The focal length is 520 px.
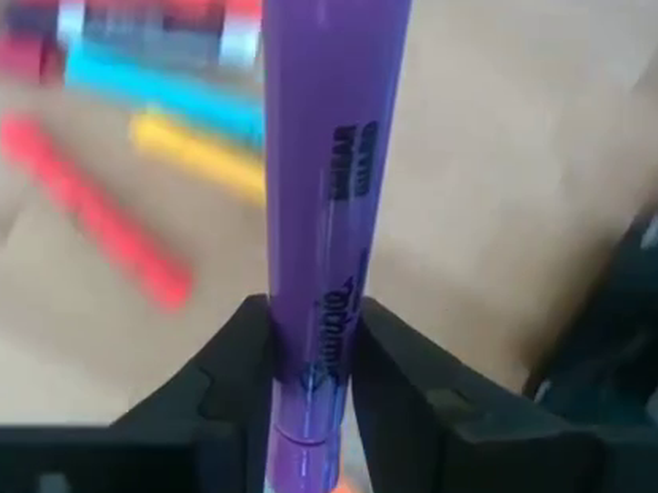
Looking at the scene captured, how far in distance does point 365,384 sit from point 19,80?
0.229 metres

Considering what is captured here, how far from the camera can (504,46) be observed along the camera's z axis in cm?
27.6

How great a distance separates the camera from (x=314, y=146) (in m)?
0.070

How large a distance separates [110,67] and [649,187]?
294mm

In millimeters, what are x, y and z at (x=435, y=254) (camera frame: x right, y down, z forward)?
(56, 4, 288)

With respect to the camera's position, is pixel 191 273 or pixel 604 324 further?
pixel 604 324

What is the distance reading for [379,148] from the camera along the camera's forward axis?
74 mm

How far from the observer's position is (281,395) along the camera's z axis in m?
0.102

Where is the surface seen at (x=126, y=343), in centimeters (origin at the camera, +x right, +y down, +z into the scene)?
(-10.7, 5.1, 26.1)

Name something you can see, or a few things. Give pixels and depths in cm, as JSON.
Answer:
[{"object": "purple marker", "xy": [335, 164], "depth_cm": 7.2}]

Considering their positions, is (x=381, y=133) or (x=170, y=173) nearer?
(x=381, y=133)

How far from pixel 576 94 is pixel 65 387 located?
312mm

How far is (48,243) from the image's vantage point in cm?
24.4

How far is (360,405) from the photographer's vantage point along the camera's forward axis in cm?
9.6

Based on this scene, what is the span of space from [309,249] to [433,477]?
0.118 feet

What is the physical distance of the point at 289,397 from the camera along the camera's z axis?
0.102 metres

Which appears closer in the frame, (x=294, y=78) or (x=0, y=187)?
(x=294, y=78)

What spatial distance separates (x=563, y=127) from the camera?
29.1cm
